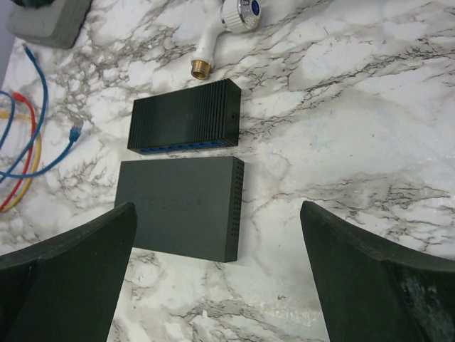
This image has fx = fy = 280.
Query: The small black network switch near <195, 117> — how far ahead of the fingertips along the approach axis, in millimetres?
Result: 157 mm in the pointing direction.
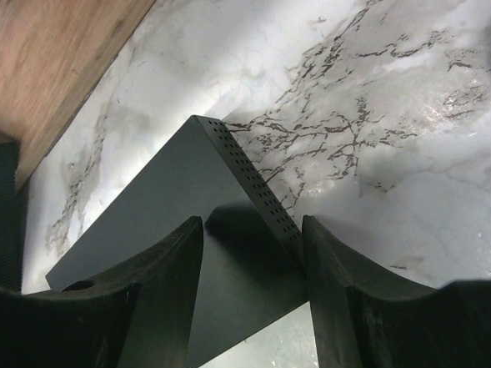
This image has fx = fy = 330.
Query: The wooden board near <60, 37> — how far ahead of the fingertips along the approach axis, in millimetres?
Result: 127 mm in the pointing direction.
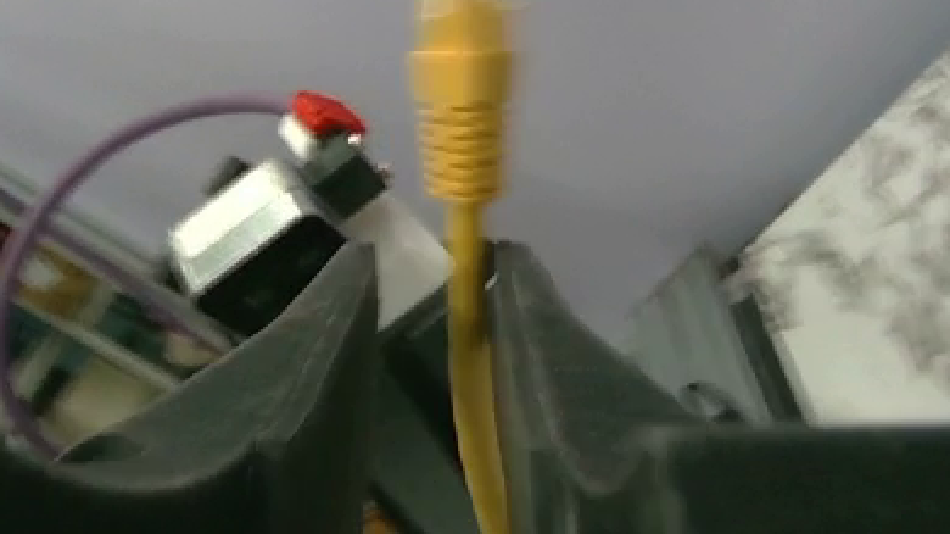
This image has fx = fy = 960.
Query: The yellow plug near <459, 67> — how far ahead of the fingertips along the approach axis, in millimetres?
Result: 9 mm in the pointing direction.
